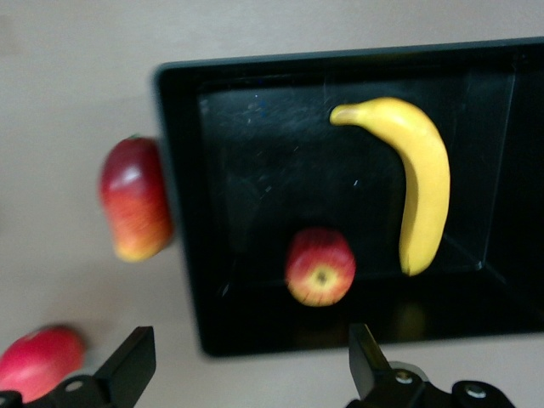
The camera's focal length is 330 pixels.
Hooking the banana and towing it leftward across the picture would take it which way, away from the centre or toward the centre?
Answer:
Toward the centre.
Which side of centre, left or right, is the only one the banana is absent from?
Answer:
Left.
